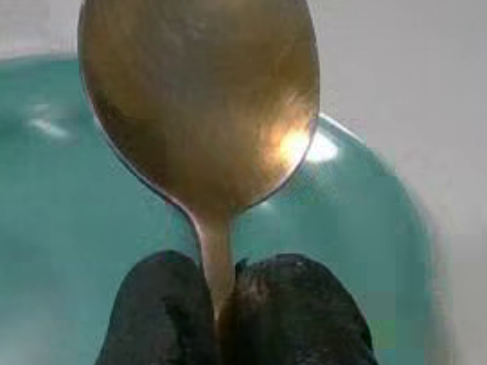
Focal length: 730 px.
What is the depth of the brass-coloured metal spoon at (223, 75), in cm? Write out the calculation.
Physical size ≈ 4.0 cm
Endpoints: (110, 141), (311, 26)
Apparent size = √((311 − 110)² + (141 − 26)²) = 232 px
Depth = focal length × physical size ÷ apparent size = 730 × 4.0 ÷ 232 = 12.6 cm
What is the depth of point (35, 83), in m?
0.30
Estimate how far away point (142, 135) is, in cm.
12.3
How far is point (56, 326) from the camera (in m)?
0.23
